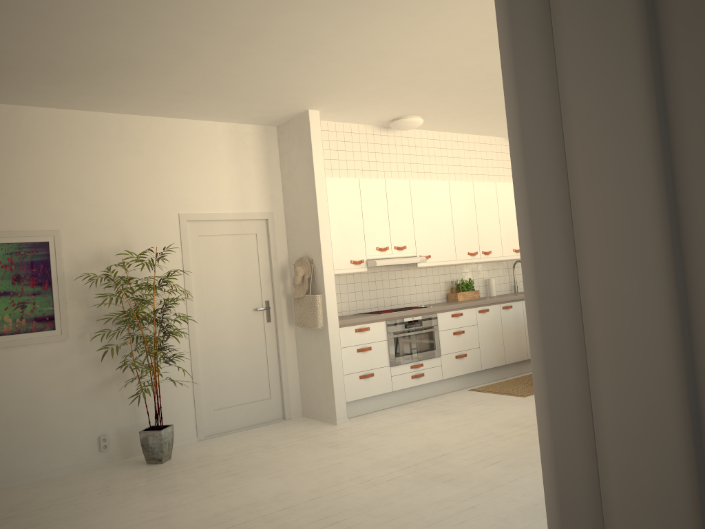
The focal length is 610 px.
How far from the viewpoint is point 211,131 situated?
5717 mm

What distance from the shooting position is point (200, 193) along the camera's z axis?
5601 millimetres

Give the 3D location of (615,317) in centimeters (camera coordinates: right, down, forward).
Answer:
(21, 5, 50)

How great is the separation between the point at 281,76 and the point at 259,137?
140cm

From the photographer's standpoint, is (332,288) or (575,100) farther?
(332,288)

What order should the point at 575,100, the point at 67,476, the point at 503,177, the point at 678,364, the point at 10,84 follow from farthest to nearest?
the point at 503,177
the point at 67,476
the point at 10,84
the point at 575,100
the point at 678,364

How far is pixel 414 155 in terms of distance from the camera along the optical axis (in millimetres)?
6754

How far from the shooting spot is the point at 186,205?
18.1 feet

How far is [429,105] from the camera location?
5879 millimetres

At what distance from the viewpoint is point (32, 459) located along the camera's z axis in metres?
4.64

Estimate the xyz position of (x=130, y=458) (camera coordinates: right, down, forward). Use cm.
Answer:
(-183, 164, 505)

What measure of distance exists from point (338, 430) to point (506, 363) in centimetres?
253

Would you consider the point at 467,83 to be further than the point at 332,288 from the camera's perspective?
No

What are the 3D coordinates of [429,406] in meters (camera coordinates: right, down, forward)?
(0.75, 1.43, 5.95)

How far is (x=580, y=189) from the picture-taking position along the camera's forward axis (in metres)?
0.53

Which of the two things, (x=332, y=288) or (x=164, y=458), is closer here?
(x=164, y=458)

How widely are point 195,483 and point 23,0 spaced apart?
314cm

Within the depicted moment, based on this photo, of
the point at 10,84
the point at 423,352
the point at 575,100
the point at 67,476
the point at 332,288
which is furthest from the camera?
the point at 423,352

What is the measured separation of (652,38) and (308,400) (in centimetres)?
574

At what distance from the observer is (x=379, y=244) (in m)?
6.35

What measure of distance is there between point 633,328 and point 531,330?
143 mm

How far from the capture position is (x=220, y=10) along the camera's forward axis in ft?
11.4

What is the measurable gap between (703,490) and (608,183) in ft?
0.77
